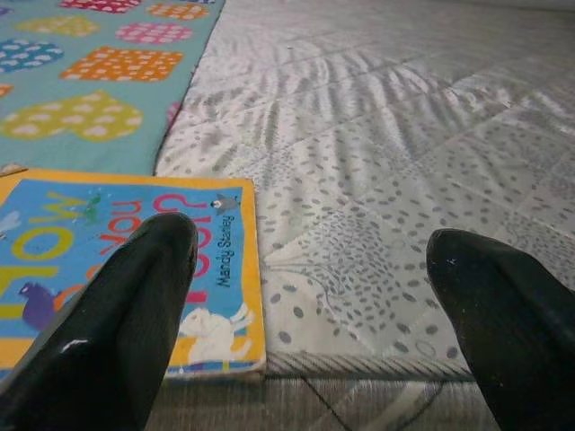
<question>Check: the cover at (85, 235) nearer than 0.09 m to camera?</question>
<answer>No.</answer>
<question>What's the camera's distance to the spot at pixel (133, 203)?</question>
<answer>0.262 m.</answer>
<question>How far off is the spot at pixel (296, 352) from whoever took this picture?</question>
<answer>0.193 m.</answer>
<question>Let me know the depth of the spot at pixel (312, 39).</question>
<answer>0.678 m.</answer>
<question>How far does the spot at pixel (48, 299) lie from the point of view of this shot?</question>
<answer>0.189 m.</answer>
